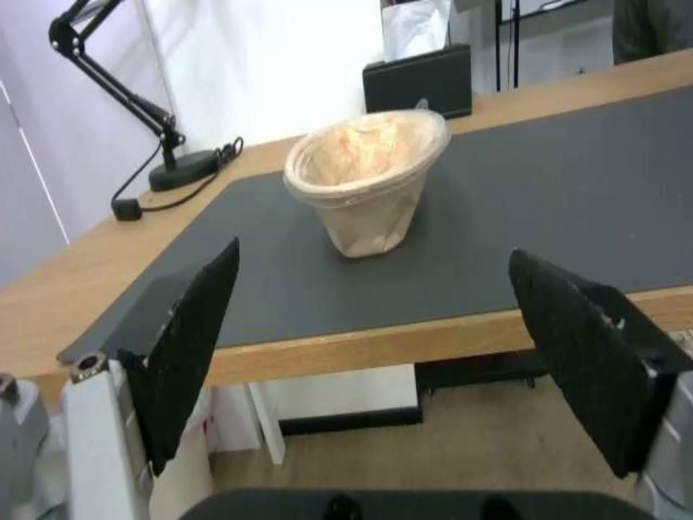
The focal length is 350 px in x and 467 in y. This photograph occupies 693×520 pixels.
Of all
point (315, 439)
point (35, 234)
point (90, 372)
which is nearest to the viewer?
point (90, 372)

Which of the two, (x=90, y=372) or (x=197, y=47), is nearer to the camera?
(x=90, y=372)

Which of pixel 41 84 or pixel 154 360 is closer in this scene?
pixel 154 360

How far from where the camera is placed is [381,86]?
641mm

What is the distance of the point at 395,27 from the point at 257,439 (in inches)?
40.43

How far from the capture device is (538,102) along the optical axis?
23.71 inches

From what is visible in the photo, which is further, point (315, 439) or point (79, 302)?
point (315, 439)

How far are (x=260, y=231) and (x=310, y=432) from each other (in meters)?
0.90

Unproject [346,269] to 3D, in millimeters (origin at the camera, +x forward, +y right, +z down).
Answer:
(313, 0, 4)

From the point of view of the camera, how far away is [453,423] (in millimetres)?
1110

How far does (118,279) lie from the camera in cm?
39.6

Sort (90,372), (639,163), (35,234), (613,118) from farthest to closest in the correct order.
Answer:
(35,234) > (613,118) > (639,163) > (90,372)

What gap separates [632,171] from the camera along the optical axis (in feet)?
1.12

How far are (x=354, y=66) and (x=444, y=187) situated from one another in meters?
0.47

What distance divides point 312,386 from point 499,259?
37.31 inches

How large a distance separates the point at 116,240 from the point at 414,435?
3.028 ft

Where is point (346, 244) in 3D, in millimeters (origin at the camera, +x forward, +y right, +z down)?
(303, 1, -12)

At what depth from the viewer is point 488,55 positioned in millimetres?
2470

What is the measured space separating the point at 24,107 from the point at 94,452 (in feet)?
3.74

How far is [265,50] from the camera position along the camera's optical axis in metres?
0.78

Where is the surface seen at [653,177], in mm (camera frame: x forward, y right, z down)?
(322, 285, -60)

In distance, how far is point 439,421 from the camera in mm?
1125

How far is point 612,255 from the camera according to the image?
0.25m
